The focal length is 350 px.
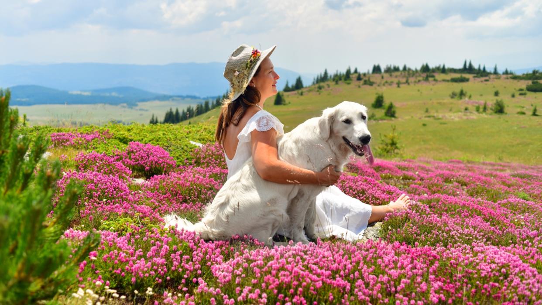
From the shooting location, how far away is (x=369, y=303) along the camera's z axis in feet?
10.3

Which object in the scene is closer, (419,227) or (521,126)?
(419,227)

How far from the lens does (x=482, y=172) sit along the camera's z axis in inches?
601

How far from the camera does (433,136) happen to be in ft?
221

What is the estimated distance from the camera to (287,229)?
5.04m

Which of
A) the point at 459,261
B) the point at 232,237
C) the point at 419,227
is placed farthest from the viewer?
the point at 419,227

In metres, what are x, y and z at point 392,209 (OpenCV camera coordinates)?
(2.25, 1.06, 6.40)

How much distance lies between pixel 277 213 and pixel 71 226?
3.17 meters

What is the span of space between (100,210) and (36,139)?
12.0ft

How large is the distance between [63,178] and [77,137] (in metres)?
4.06

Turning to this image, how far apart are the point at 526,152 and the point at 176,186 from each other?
47.0 m

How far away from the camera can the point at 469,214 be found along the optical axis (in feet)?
22.2

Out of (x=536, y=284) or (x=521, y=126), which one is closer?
(x=536, y=284)

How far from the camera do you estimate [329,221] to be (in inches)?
235

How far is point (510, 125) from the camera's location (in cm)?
6825

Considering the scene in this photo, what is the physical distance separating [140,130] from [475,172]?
13928 mm

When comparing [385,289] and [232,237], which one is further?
[232,237]

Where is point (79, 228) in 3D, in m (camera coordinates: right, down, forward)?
(-2.82, 1.12, 5.09)

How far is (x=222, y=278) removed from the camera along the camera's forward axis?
346 cm

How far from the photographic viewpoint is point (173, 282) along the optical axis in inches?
152

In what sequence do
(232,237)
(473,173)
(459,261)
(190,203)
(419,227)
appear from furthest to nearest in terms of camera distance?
(473,173)
(190,203)
(419,227)
(232,237)
(459,261)

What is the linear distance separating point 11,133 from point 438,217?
649 cm

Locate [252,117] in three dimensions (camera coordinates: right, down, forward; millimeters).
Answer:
(-261, -481, 4766)
